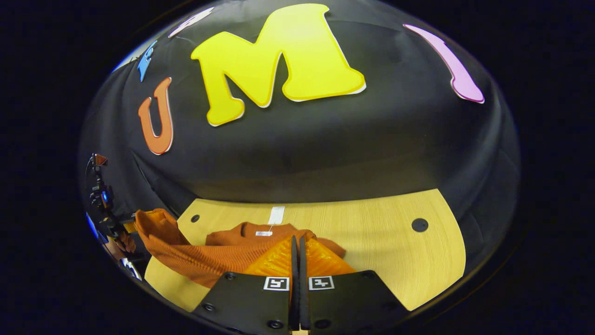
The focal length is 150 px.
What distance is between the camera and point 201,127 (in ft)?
1.08

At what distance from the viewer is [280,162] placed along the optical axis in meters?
0.36

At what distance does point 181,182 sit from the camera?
50.9cm

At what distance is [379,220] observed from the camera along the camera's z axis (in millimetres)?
366

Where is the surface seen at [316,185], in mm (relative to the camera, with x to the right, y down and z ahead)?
(52, 46, 417)

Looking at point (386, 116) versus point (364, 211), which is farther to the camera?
point (364, 211)

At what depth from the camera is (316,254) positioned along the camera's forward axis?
0.328ft

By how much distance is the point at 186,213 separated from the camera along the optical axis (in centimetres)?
59.3

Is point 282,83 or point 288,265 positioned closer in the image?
point 288,265

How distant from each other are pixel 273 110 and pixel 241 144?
13.0 cm

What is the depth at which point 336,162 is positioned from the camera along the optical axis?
0.34m

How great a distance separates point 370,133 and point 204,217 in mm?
715

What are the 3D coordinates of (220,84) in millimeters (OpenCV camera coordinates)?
(-180, -225, 252)

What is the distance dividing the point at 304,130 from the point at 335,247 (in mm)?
320

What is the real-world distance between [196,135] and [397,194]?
65.5 cm

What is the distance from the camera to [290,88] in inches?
9.64
